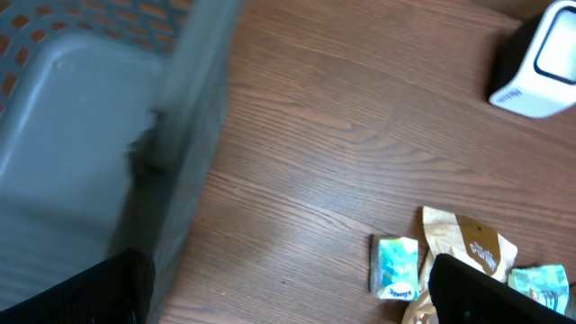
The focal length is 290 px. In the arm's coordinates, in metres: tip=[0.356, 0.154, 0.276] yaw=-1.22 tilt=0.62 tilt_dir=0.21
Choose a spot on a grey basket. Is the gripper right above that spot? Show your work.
Grey basket: at (114, 67)
Going straight down, the gripper lands at: (264, 223)
Error right in the image ≈ -0.188 m
Error up in the image ≈ 0.186 m
Image right, in the arm's axes = (cos(yaw), sin(yaw)) = (cos(-1.22), sin(-1.22)) = (0.344, -0.939)
Image up, in the arm's axes = (-sin(yaw), cos(yaw)) = (0.939, 0.344)
Move = error right * image right + error up * image up = -0.188 * (0.344, -0.939) + 0.186 * (0.939, 0.344) = (0.110, 0.241) m
Target = tip + move = (0.356, 0.154) + (0.110, 0.241) = (0.466, 0.395) m
Length of the move = sqrt(0.110^2 + 0.241^2) = 0.265 m
Lined up (within 0.02 m)? 0.265 >= 0.02, so no
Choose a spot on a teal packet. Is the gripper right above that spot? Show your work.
Teal packet: at (394, 250)
Going straight down, the gripper lands at: (264, 223)
Error right in the image ≈ 0.156 m
Error up in the image ≈ -0.030 m
Image right, in the arm's axes = (cos(yaw), sin(yaw)) = (cos(-1.22), sin(-1.22)) = (0.344, -0.939)
Image up, in the arm's axes = (-sin(yaw), cos(yaw)) = (0.939, 0.344)
Move = error right * image right + error up * image up = 0.156 * (0.344, -0.939) + (-0.030) * (0.939, 0.344) = (0.025, -0.157) m
Target = tip + move = (0.356, 0.154) + (0.025, -0.157) = (0.381, -0.003) m
Length of the move = sqrt(0.025^2 + (-0.157)^2) = 0.159 m
Lined up (within 0.02 m)? 0.159 >= 0.02, so no
